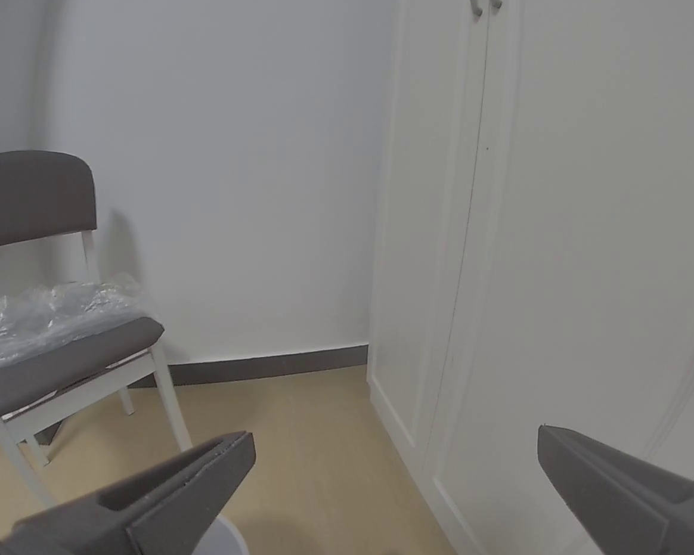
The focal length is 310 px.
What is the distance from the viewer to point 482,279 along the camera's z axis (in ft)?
1.369

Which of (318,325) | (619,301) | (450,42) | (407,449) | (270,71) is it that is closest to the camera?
(619,301)

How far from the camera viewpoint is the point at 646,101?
16.8cm

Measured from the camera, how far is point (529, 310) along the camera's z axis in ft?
1.087

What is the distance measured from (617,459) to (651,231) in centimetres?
24.7

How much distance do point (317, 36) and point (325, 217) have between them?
56.3cm

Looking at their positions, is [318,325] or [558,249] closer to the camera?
[558,249]

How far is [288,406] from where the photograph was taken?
0.983 metres

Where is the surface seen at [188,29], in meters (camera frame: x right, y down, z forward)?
(-0.475, -0.697, 0.692)

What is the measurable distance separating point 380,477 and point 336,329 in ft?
1.783

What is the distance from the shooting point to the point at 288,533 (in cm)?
56.8

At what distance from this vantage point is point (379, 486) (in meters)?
0.694

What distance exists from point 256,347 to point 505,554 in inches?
37.13

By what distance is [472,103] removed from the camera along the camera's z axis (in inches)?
15.86

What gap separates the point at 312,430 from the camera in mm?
886

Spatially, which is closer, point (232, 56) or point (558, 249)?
point (558, 249)

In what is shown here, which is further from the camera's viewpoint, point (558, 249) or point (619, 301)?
point (558, 249)

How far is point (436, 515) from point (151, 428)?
0.854 metres

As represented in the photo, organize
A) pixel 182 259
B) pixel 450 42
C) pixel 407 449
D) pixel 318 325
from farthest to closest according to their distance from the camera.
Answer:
1. pixel 318 325
2. pixel 182 259
3. pixel 407 449
4. pixel 450 42

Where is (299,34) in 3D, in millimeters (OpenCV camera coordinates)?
(-160, -709, 769)

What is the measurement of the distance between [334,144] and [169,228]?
1.841 ft

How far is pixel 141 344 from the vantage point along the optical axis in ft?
1.701

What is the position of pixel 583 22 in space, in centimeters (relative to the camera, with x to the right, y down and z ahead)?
(23.8, -27.4, 20.5)
